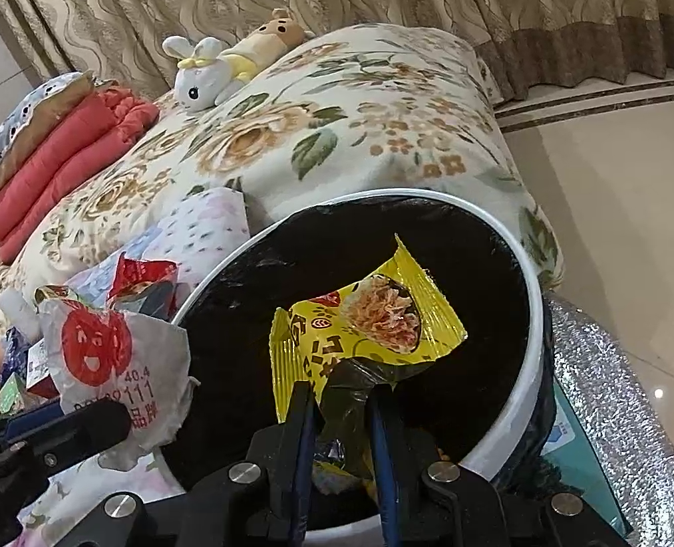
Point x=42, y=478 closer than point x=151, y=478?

yes

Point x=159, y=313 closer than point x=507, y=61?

yes

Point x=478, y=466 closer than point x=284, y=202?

yes

